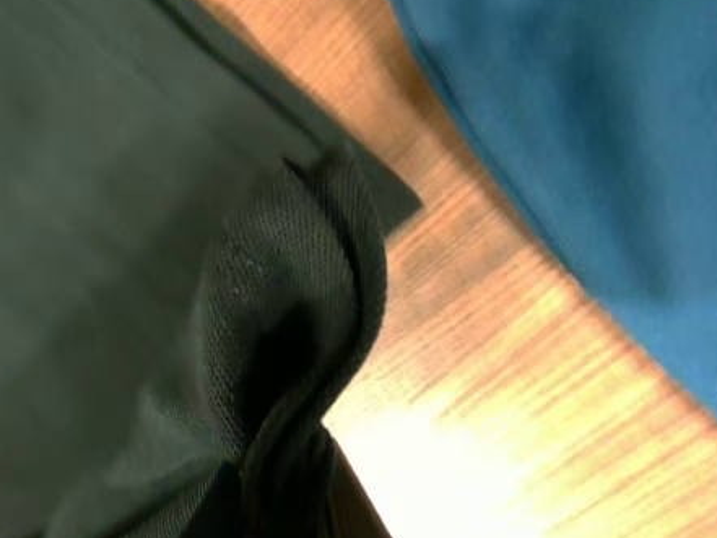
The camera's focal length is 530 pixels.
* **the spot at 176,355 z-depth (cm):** 15.2
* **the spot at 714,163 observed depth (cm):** 12.9
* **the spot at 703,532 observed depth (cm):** 16.3
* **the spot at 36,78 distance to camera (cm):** 13.0
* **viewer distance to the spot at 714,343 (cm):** 14.2
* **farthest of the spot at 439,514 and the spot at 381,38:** spot at 439,514
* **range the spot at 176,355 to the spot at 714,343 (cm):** 14.3
